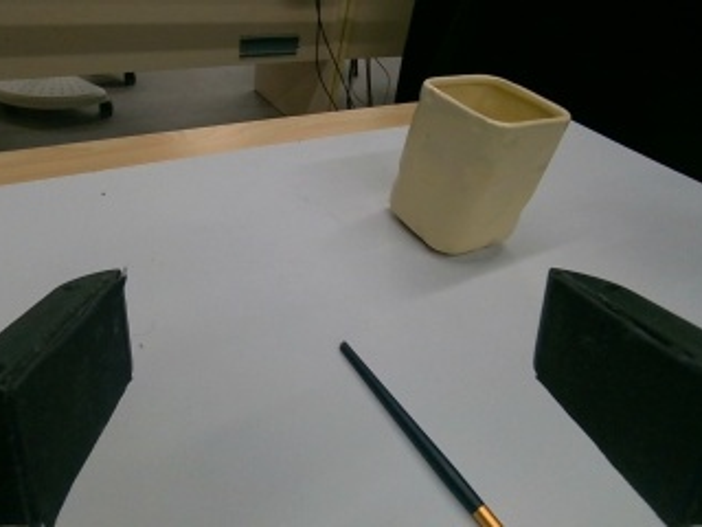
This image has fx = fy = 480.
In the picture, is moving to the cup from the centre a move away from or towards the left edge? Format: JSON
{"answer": "away from"}
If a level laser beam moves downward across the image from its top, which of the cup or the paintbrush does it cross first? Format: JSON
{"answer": "the cup"}
